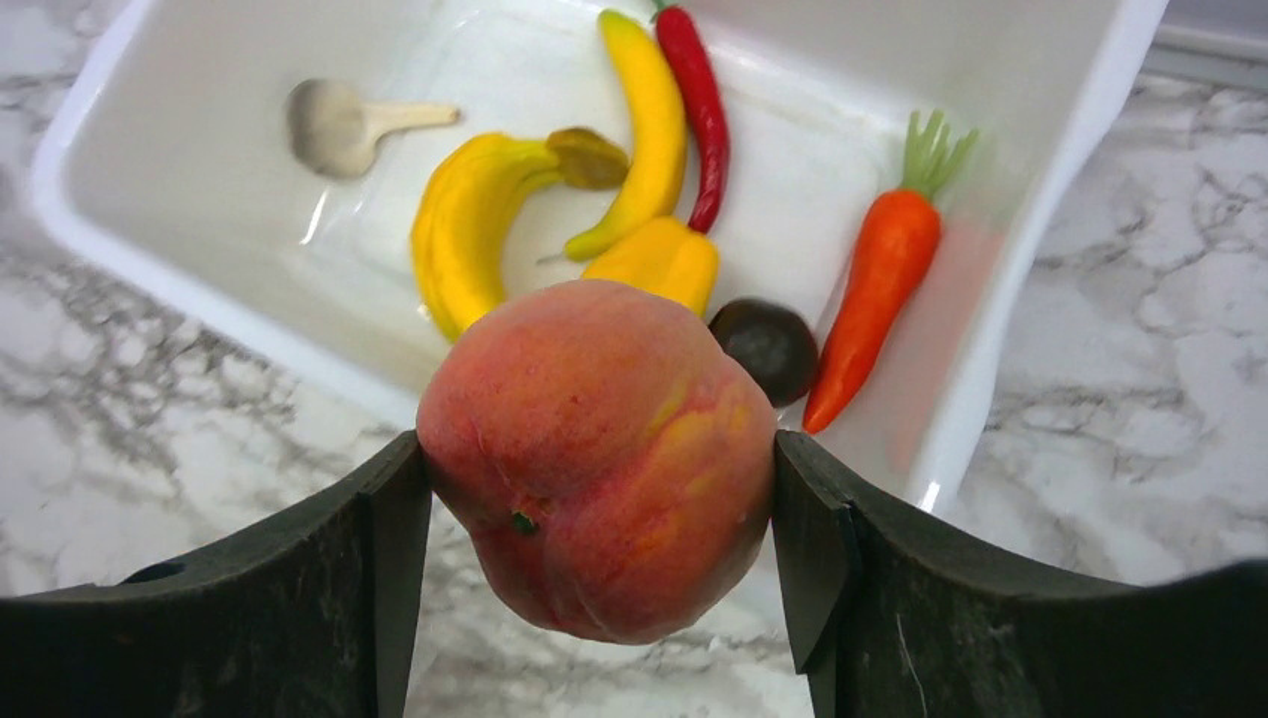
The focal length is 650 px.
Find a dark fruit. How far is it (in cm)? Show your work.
Location: (763, 335)
Edge pixels: (733, 301), (810, 387)
Size in the image = sqrt((810 - 733)**2 + (387 - 301)**2) = 115 px
Real size ~ 5.9 cm
Distance from the camera = focal length * real size / size in the image = 650 * 5.9 / 115 = 33.3 cm
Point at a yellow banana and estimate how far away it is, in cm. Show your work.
Location: (500, 168)
Edge pixels: (418, 286), (574, 129)
Size in the image = sqrt((574 - 418)**2 + (286 - 129)**2) = 221 px
Real size ~ 12.2 cm
Distance from the camera = focal length * real size / size in the image = 650 * 12.2 / 221 = 35.9 cm
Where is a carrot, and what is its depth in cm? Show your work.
Location: (900, 232)
Edge pixels: (822, 429), (944, 124)
Size in the image = sqrt((944 - 822)**2 + (429 - 124)**2) = 328 px
Real size ~ 18.6 cm
Distance from the camera = focal length * real size / size in the image = 650 * 18.6 / 328 = 36.9 cm
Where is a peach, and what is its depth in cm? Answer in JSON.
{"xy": [595, 422], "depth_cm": 11.3}
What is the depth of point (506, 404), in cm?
11.5
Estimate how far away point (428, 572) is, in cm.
39.2
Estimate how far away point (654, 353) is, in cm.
12.1
